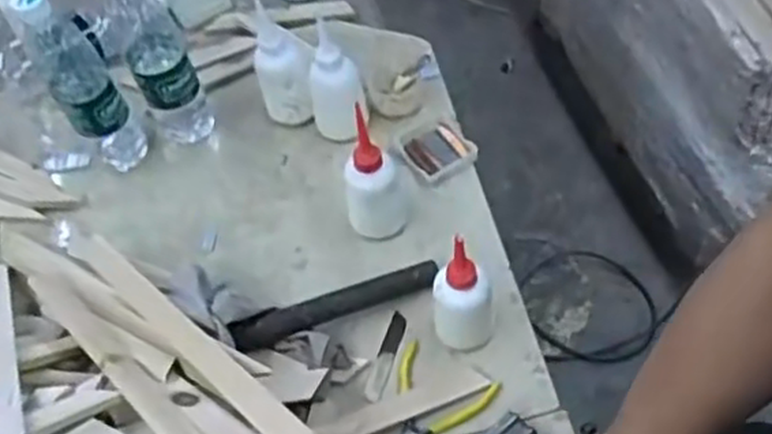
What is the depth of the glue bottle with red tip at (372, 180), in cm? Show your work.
Endpoints: (361, 103), (380, 240)
Real size ≈ 14.5 cm
Apparent size = √((380 - 361)² + (240 - 103)²) = 138 px
Focal length ≈ 790 px
Distance = focal length · real size / apparent size = 790 · 14.5 / 138 = 83.0 cm
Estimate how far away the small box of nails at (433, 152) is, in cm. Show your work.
Endpoints: (412, 171), (472, 141)
Real size ≈ 7.8 cm
Apparent size = √((472 - 412)² + (171 - 141)²) = 67 px
Distance = focal length · real size / apparent size = 790 · 7.8 / 67 = 92.0 cm
